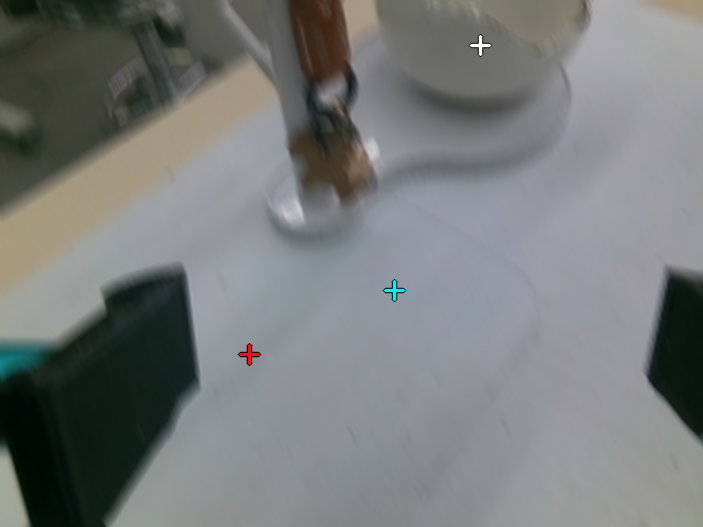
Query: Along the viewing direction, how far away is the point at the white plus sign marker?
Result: 10.3 in
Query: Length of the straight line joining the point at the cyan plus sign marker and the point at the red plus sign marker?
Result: 3.3 in
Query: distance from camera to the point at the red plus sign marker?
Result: 9.6 in
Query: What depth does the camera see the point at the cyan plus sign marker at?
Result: 10.2 in
